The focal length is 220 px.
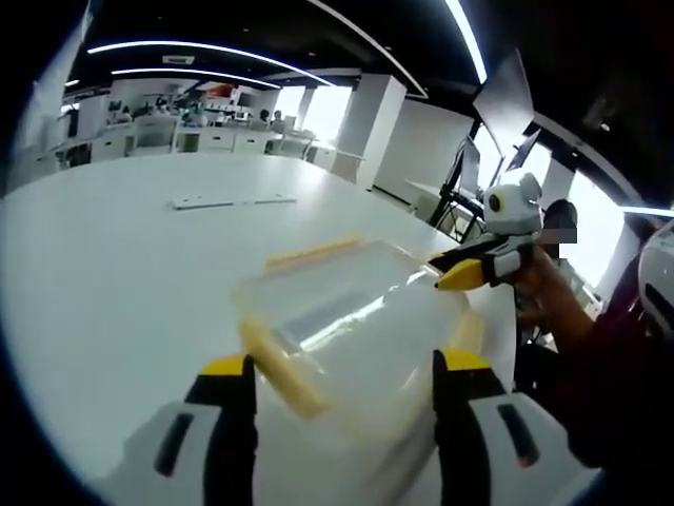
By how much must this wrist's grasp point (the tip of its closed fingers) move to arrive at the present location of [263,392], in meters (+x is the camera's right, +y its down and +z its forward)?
(-0.059, 0.060, 0.018)

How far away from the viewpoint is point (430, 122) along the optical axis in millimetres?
3984

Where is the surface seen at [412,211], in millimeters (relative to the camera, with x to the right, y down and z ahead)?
(788, -452, 2347)

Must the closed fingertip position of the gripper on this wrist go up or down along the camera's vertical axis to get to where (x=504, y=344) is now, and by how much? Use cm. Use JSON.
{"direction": "down", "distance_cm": 10.7}

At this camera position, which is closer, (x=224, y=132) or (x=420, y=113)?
(x=224, y=132)

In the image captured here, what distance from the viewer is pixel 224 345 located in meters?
0.166

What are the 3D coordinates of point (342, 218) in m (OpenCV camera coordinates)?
(0.004, -0.080, 0.527)

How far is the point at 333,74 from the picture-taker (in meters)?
4.155

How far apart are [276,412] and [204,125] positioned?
3367mm

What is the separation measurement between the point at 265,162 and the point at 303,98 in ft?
19.846

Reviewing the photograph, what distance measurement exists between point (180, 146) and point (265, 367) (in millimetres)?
3051

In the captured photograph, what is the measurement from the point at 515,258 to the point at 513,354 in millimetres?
206

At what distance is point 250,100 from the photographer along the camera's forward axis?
419.5 centimetres

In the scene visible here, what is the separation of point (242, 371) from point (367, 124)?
4581mm

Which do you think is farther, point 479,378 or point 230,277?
point 230,277

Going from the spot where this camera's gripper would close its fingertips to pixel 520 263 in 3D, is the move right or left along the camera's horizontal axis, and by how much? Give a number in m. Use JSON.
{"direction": "right", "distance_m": 0.204}

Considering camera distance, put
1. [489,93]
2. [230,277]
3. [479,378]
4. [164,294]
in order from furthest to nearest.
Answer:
[489,93], [230,277], [164,294], [479,378]

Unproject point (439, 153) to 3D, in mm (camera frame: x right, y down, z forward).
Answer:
(2097, -2102, 4056)

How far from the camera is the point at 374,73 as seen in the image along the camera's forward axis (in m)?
3.470

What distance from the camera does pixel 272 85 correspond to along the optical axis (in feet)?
18.024

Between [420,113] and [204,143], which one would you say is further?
[420,113]

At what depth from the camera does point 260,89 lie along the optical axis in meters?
5.565

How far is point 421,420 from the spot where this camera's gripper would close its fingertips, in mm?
131

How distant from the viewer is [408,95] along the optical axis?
4038mm

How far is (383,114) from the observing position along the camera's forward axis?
148.52 inches

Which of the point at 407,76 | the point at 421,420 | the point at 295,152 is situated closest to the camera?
the point at 421,420

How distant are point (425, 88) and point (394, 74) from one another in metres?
0.770
